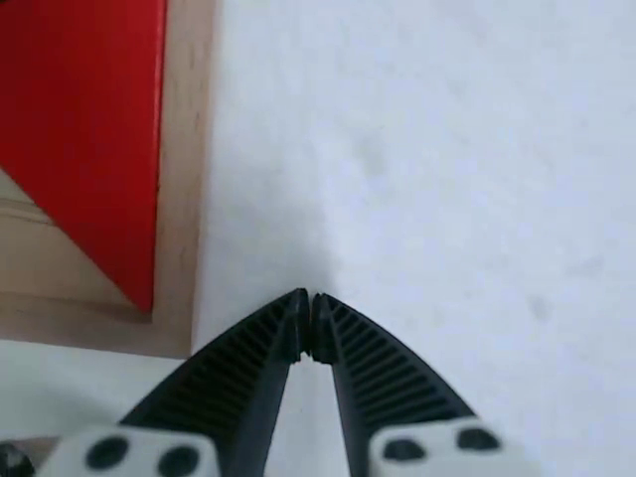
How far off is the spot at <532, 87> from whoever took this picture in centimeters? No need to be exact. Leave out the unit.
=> 11
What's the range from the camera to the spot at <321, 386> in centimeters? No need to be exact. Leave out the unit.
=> 14
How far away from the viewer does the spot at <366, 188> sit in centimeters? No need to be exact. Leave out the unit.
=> 12
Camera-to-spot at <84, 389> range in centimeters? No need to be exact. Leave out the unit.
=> 14
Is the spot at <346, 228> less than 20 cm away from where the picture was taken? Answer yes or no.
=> yes
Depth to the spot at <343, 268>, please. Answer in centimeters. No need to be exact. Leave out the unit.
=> 13
